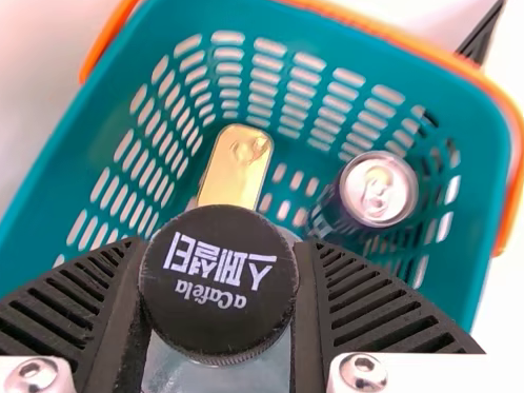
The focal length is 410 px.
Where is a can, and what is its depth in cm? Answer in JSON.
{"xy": [371, 196], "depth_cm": 28.8}
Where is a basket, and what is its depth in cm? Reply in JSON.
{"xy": [219, 48], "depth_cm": 33.7}
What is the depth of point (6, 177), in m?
0.303
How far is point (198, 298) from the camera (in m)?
0.100
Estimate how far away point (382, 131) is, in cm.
36.2
